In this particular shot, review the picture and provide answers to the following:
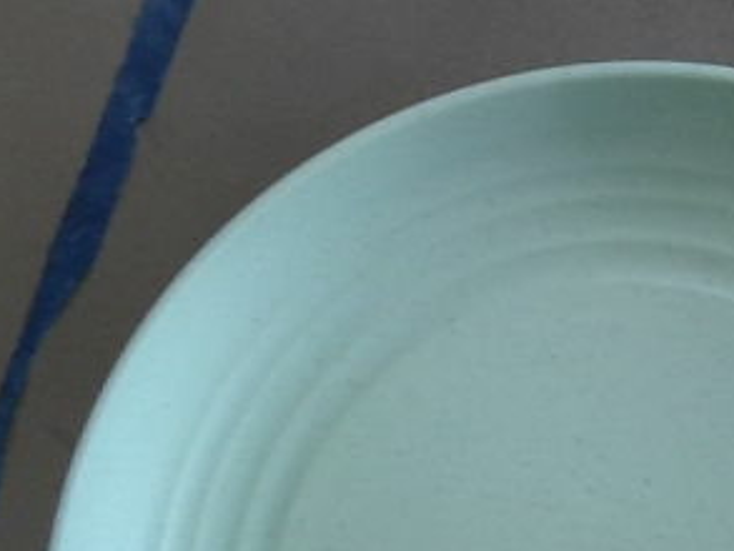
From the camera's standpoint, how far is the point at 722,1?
0.25m

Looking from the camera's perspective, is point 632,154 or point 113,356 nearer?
point 632,154

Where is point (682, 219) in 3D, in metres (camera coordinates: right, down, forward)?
(0.065, -0.012, 0.236)

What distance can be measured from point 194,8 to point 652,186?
106 millimetres

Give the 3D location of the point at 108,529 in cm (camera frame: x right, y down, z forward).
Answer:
(-5.1, 5.1, 23.2)

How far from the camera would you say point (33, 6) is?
26.5 cm

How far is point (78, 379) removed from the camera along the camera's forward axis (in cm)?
26.0

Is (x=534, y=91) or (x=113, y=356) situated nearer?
(x=534, y=91)

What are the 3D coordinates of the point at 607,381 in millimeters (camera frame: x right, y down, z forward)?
(50, 22, 239)

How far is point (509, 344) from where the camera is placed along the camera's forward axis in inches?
9.52

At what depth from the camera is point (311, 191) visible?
226mm

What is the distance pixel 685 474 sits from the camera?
236 mm

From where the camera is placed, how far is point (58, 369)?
10.28 inches

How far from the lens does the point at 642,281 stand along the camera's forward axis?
23.9 cm

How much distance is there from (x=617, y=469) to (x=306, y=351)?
0.229 feet

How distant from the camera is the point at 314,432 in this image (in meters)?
0.24

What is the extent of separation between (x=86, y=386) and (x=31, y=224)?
0.04 m

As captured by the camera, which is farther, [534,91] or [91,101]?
[91,101]

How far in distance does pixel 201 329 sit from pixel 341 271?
3.0 cm

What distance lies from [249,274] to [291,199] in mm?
17

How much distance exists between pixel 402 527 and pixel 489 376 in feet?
0.12
